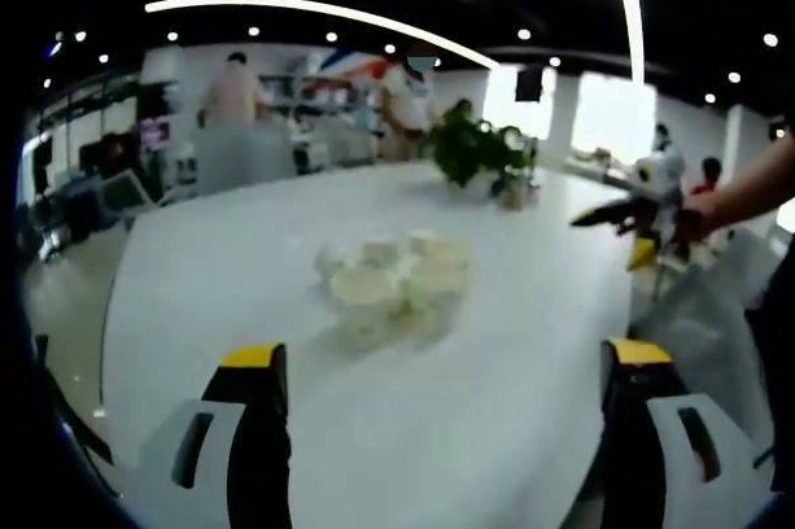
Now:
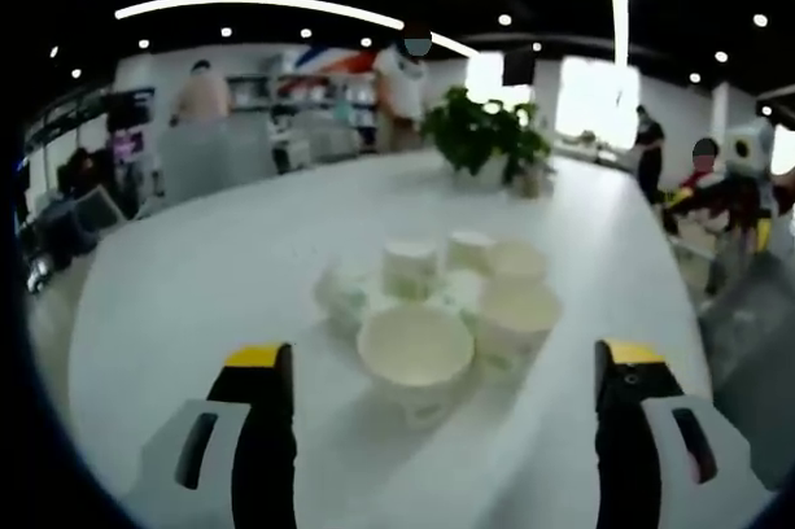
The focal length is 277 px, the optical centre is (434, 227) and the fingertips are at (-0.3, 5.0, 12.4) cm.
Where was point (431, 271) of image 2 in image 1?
[391, 253]
